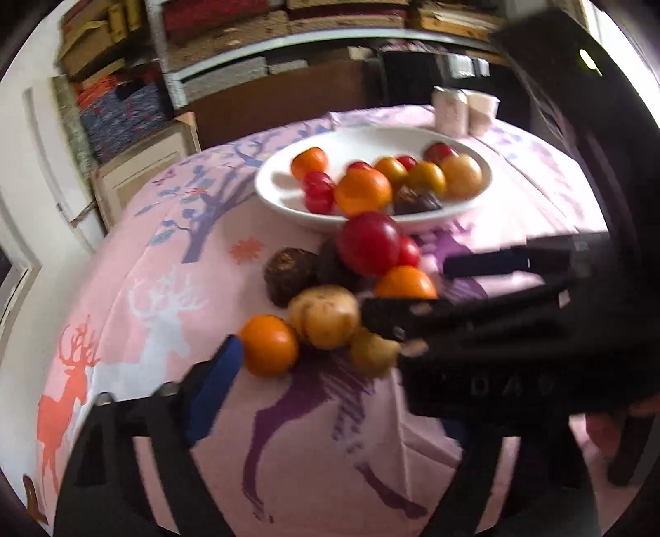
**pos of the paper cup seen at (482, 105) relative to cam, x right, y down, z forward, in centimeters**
27.8, -29.8, 31.7

